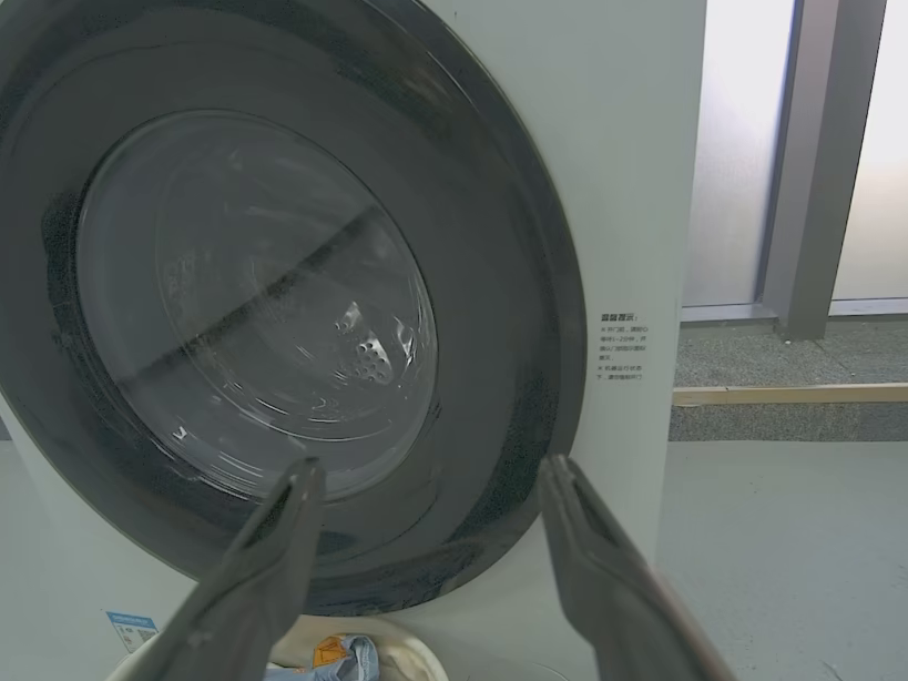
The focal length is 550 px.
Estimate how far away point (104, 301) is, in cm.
42.9
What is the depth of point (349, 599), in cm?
43.3
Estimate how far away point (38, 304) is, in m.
0.42
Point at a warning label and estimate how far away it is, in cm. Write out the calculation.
Pixel: (624, 333)
Edges: (621, 382), (623, 313)
Apparent span = sqrt((623 - 621)^2 + (382 - 313)^2) = 69 px
Physical span ≈ 4.4 cm
Distance from the camera = focal length * physical span / apparent span = 550 * 4.4 / 69 = 35.1 cm
